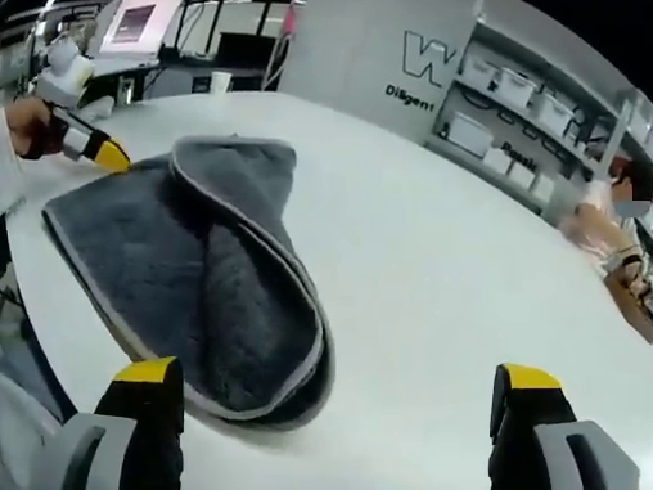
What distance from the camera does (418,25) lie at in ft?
6.295

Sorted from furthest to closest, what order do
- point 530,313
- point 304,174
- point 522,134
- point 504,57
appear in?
1. point 522,134
2. point 504,57
3. point 304,174
4. point 530,313

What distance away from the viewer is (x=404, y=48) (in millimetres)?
2102

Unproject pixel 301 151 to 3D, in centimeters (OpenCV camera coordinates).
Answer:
(-5.1, -18.9, 52.4)

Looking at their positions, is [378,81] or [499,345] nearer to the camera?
[499,345]

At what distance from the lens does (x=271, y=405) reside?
12.0 cm

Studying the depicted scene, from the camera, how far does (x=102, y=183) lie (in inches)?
9.40

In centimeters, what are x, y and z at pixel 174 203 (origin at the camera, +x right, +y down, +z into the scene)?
(-16.3, -4.3, 25.6)

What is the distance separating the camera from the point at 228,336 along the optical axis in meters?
0.151

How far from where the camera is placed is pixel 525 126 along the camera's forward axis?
6.433 feet

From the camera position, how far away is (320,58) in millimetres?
2328

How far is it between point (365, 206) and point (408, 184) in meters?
0.204

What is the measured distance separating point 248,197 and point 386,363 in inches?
7.24

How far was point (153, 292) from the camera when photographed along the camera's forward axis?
171mm

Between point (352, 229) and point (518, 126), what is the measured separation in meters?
2.726

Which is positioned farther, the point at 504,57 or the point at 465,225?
the point at 504,57

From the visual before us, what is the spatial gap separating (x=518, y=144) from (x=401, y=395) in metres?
2.863

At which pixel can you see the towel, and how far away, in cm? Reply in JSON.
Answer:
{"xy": [201, 269], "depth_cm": 20.3}
